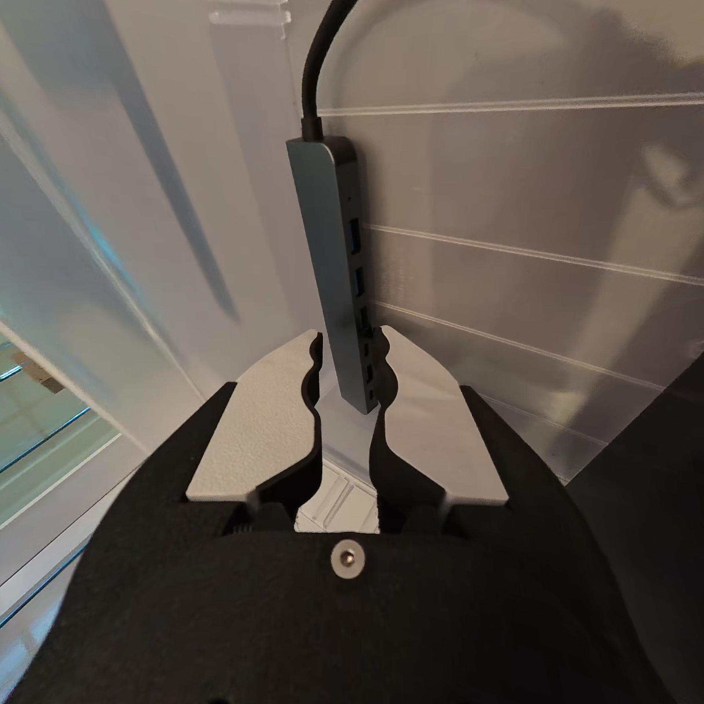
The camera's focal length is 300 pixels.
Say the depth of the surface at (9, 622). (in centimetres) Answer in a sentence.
The distance from the camera to the surface at (9, 622) is 202.8 cm.
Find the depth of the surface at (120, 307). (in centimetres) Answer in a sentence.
From the viewpoint of this photo, the surface at (120, 307) is 32.2 cm away.
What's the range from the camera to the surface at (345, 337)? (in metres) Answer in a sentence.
Measured from the camera, the surface at (345, 337) is 0.141 m away.
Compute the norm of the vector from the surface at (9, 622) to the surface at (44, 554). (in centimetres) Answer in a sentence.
The straight-line distance between the surface at (9, 622) and the surface at (44, 554) is 38.5 cm.
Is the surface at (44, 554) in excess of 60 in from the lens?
Yes
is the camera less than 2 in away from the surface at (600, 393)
No
